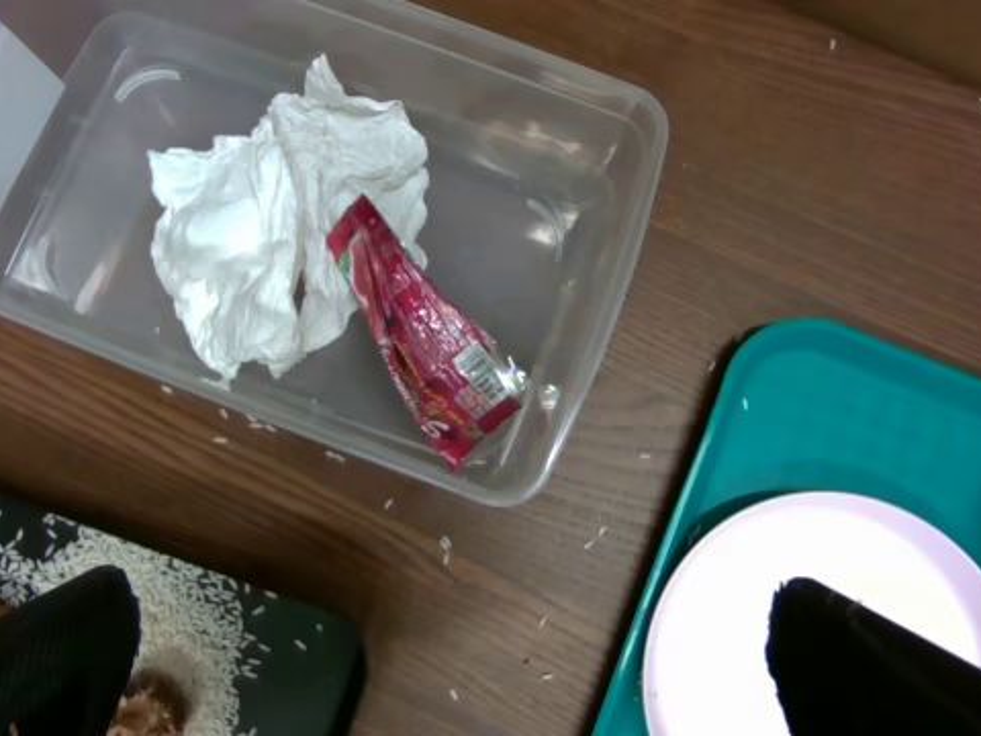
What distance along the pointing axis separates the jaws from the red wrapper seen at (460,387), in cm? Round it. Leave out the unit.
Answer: 23
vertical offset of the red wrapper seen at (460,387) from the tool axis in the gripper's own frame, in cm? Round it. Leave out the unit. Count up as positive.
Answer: -9
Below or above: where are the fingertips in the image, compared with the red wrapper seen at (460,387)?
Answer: below
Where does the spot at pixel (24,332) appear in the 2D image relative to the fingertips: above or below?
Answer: above
